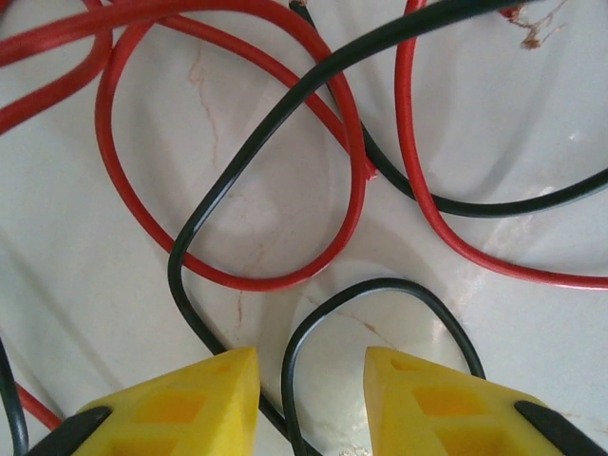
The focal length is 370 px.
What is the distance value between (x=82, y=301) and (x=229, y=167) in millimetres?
57

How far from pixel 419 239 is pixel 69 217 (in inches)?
3.52

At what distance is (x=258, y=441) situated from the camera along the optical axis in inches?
4.19

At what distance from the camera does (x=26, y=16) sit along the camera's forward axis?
0.087 m

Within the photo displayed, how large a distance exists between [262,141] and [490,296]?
0.224ft

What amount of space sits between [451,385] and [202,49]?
8.9 centimetres

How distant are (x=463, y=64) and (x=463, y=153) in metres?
0.020

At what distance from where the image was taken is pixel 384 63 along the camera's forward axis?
0.084 m

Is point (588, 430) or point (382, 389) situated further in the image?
point (588, 430)

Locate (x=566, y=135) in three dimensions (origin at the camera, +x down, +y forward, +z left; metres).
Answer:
(-0.021, 0.085, -0.061)

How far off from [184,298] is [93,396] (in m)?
0.044

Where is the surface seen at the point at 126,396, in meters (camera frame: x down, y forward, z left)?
(0.031, 0.067, 0.032)

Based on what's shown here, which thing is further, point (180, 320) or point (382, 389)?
point (180, 320)

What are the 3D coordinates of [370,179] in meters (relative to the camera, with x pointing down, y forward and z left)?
(-0.011, 0.089, -0.015)

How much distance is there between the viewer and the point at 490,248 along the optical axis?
0.301 ft

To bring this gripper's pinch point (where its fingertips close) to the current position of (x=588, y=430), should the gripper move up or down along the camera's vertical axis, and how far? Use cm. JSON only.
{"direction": "down", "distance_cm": 2.0}

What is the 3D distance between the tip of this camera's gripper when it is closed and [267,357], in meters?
0.014

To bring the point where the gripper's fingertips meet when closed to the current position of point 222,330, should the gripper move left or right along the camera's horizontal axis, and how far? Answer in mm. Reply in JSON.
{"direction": "left", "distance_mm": 23}

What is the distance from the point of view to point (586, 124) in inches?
3.34

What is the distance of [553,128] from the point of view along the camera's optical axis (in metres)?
0.085

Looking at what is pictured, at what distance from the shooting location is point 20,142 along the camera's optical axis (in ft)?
0.304

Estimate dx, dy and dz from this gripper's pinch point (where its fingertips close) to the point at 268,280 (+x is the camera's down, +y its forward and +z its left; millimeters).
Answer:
(-21, 1, 11)

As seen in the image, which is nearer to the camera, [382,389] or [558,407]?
[382,389]

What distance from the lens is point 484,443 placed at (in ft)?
0.193

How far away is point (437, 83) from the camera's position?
3.33 inches
